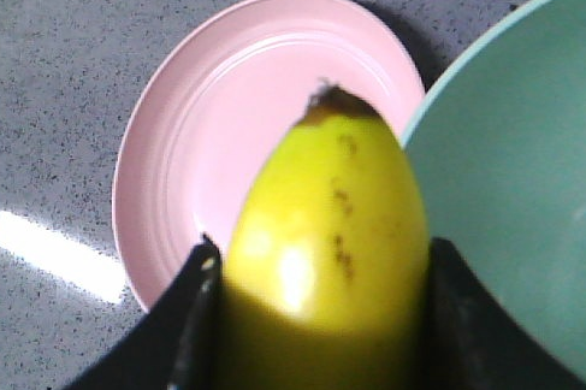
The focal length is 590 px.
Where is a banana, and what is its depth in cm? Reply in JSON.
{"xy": [325, 267], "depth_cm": 8.8}
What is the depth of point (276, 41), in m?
0.339
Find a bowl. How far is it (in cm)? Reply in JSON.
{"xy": [542, 141], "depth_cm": 21.9}
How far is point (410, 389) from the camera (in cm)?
6.9
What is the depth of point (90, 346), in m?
0.341
